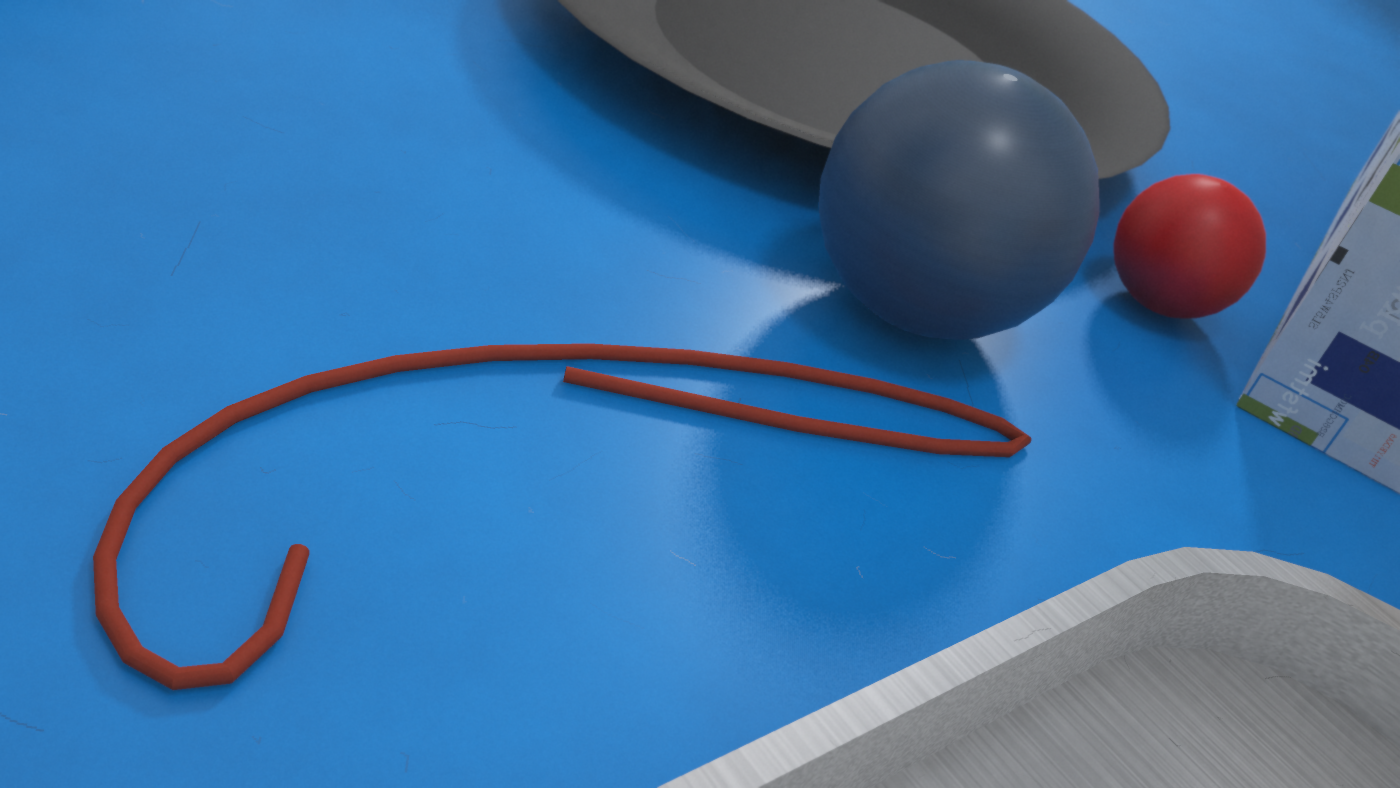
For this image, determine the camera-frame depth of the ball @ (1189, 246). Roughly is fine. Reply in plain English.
It's about 35 centimetres away.
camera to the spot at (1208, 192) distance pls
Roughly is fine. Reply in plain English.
Looks like 35 centimetres.
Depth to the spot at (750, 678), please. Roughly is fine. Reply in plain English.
That's 23 centimetres.
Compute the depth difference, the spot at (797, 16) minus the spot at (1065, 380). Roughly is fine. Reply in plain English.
Around 14 centimetres deeper.
